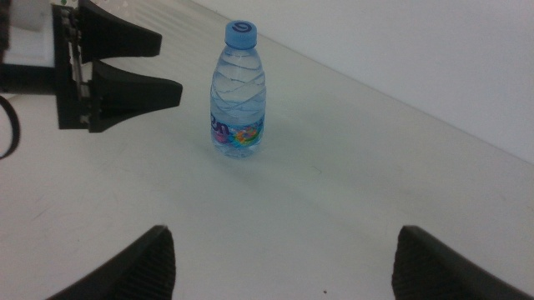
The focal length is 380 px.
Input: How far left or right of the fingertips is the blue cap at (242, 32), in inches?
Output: Probably 1.3 in left.
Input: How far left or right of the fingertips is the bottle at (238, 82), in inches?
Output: Probably 1.5 in left.
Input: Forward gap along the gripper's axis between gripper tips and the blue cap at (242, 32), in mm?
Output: Still 293 mm.
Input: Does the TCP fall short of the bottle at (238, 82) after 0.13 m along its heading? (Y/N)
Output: Y
